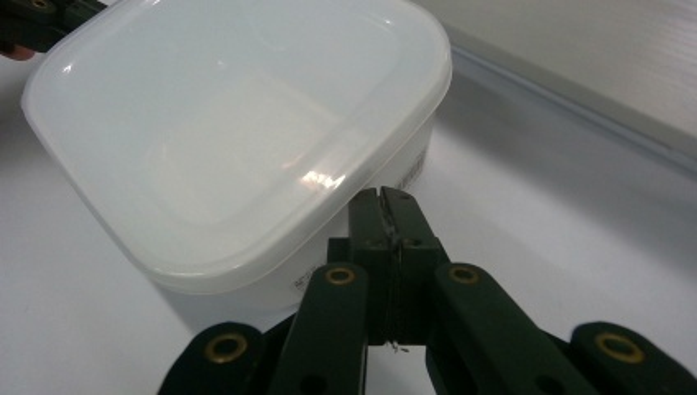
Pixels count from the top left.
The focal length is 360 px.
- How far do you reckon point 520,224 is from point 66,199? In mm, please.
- ~214 mm
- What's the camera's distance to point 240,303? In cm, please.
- Close to 13.5 cm.
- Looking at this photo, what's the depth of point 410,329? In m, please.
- Roughly 0.077 m.
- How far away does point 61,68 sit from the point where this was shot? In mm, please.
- It's 124 mm away.
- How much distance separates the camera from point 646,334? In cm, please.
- 12.1 cm from the camera.
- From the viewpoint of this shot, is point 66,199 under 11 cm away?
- No.
